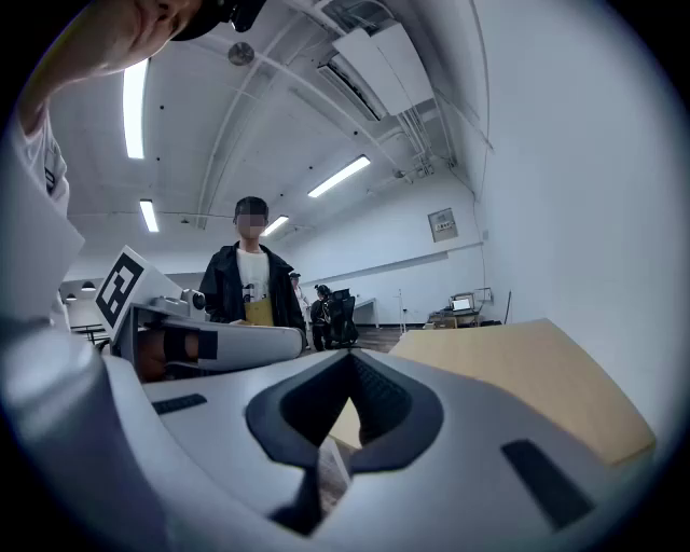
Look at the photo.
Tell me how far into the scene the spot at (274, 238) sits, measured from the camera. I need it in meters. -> Approximately 5.269 m
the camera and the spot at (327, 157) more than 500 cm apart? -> No
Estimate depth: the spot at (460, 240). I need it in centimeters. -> Approximately 252.9 cm
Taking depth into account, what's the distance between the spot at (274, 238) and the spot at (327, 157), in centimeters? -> Approximately 369.5 cm
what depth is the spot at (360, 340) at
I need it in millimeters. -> Approximately 3148 mm
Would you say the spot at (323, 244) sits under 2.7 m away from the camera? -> No
